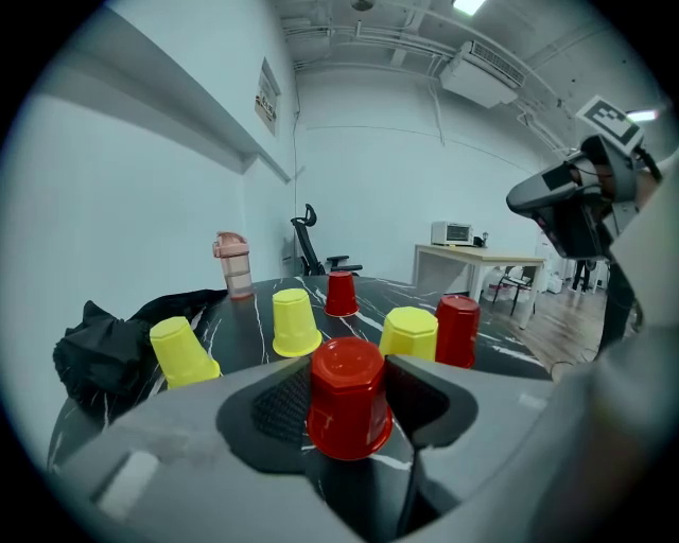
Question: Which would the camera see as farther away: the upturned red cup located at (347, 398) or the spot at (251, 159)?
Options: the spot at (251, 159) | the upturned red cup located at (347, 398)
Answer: the spot at (251, 159)

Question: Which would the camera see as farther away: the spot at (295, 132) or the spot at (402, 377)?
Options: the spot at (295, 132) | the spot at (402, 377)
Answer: the spot at (295, 132)

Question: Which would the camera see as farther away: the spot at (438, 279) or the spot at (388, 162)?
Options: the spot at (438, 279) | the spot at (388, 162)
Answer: the spot at (438, 279)

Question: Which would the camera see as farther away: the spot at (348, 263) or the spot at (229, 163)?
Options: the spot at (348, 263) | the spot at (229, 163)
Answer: the spot at (348, 263)

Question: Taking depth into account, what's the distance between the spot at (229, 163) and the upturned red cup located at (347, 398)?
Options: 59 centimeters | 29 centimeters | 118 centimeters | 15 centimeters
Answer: 118 centimeters

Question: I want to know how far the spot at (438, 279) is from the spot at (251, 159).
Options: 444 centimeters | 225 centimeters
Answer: 225 centimeters

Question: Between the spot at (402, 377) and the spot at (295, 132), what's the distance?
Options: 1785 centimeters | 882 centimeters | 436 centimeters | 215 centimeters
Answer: 215 centimeters

